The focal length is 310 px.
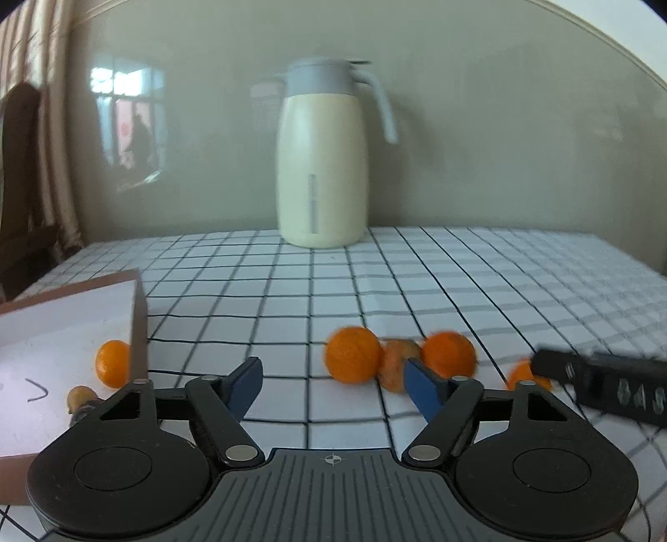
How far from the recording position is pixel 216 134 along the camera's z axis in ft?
1.556

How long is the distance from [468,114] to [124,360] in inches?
24.21

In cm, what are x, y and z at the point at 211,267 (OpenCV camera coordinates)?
(-15.7, -2.6, 38.1)

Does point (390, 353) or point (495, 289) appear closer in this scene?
point (390, 353)

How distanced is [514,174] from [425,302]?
42.1cm

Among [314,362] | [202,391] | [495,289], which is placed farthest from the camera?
[495,289]

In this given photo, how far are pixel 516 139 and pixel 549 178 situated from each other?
0.121 metres

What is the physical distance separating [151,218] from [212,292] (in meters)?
0.341

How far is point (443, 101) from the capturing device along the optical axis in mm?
462

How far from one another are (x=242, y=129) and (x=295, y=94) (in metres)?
0.159

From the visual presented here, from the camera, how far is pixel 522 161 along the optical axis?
1.661 ft

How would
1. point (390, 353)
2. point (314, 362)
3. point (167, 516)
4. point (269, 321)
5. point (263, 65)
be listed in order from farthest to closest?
point (263, 65) → point (269, 321) → point (314, 362) → point (390, 353) → point (167, 516)

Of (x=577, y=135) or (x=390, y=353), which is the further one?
(x=577, y=135)

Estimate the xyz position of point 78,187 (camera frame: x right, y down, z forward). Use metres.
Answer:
(-0.557, -0.218, 0.482)

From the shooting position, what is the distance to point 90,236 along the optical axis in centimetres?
53.1

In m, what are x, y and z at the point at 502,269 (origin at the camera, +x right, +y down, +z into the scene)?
(0.226, -0.025, 0.373)

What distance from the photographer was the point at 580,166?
0.504 m

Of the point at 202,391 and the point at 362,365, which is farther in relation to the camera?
the point at 362,365

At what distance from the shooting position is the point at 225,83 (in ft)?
1.429

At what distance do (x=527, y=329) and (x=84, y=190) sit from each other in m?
0.798

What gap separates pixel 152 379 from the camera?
0.196 m

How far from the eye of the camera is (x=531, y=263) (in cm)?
39.2

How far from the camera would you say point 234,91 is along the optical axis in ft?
1.456
